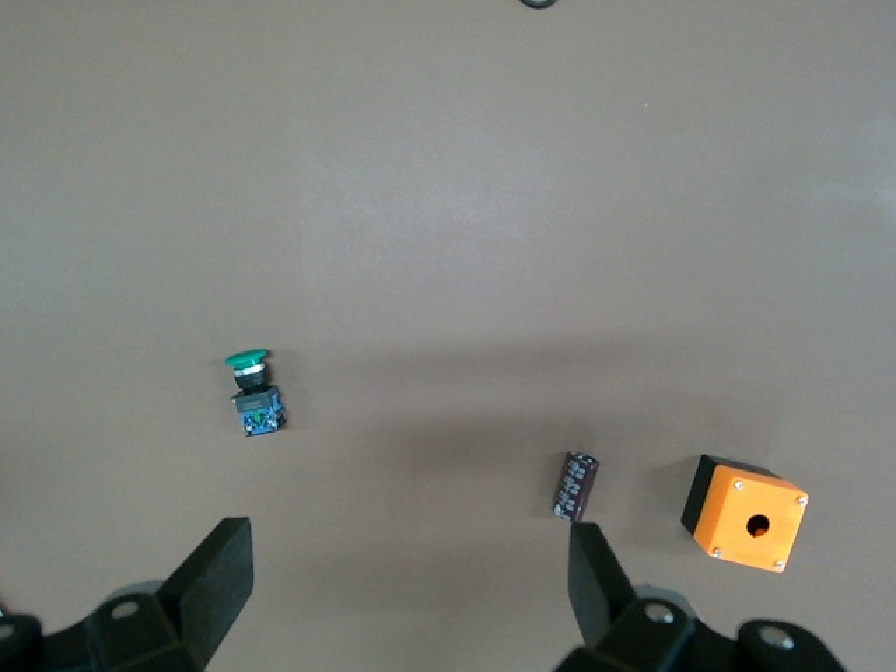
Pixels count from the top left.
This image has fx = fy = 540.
How far are you from the button at 254,394? Measure from the fingertips.
Estimated at 38 centimetres.
